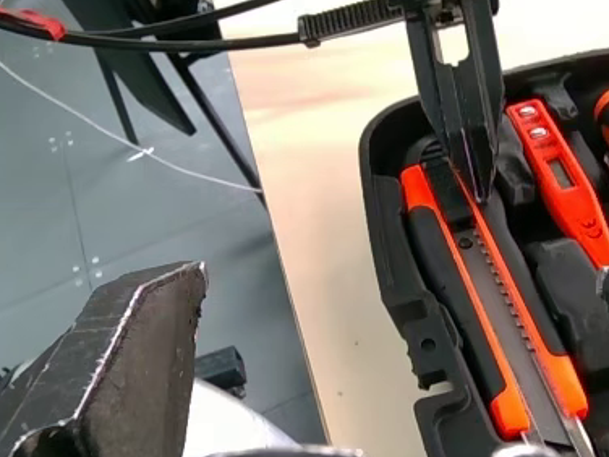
<question>Report the depth value at the utility knife at 486,313. Roughly is fine. Don't use digits.</question>
<answer>twenty-one centimetres</answer>
<question>I need to know which is nearer the camera, the spot at 430,13 or the spot at 321,282.</question>
<answer>the spot at 430,13</answer>
<question>Say the depth of the spot at 316,355. Roughly is fine. Don't use digits.</question>
<answer>twenty-four centimetres</answer>
<question>What's the depth to the spot at 499,213? Roughly is fine. Don't use digits.</question>
<answer>twenty-four centimetres</answer>
<question>Estimate depth: the spot at 535,179. Roughly is fine. Don't use digits.</question>
<answer>twenty-five centimetres</answer>
<question>Please compute the straight-line distance between the spot at 535,179 and the utility knife at 486,313. Roughly is fine. Don't use digits.</question>
<answer>seven centimetres</answer>
